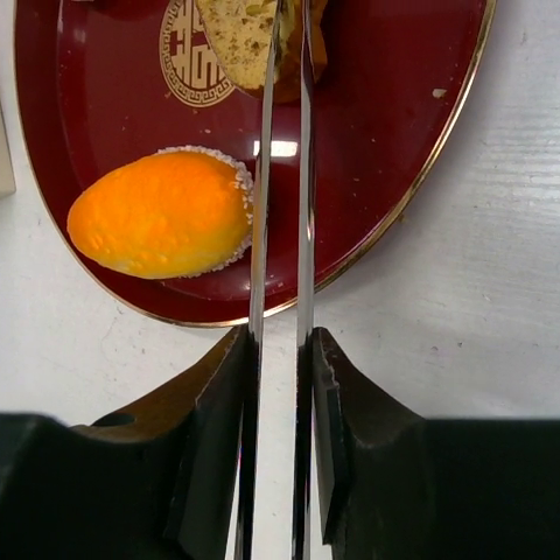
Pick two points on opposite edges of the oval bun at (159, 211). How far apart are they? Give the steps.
Physical size ≈ 6.0 cm
Opposite edges: (156, 153), (164, 279)
Size in pixels = √((164 − 156)² + (279 − 153)²) = 126 px
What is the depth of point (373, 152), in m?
0.197
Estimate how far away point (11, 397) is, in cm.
41.1
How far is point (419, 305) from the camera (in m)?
0.198
